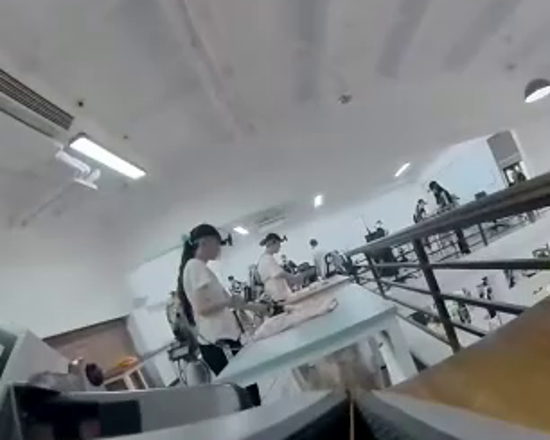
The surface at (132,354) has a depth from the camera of 4.2 metres.
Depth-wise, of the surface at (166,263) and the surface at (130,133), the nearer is the surface at (130,133).
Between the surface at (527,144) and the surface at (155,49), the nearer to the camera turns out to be the surface at (155,49).
